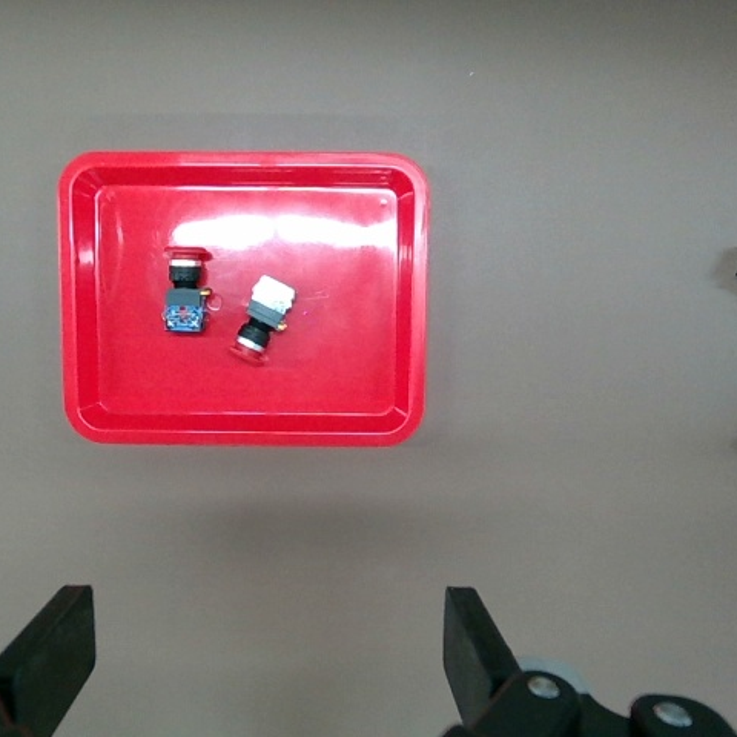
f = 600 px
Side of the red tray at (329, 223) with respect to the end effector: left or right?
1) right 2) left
1
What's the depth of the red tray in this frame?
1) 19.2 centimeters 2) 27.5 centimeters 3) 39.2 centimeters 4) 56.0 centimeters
4
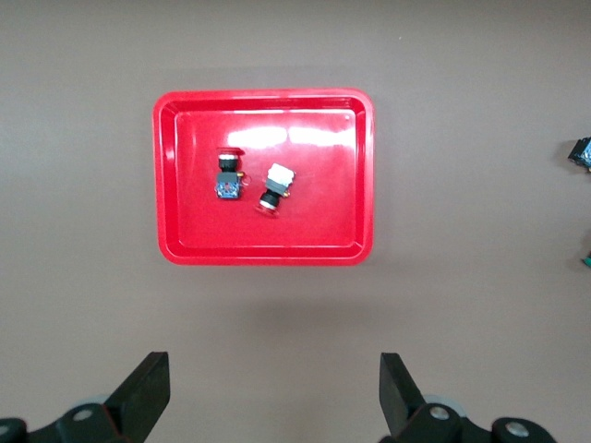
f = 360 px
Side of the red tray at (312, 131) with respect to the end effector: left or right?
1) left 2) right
2
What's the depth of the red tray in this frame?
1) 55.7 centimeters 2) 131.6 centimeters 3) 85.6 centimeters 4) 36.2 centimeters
1
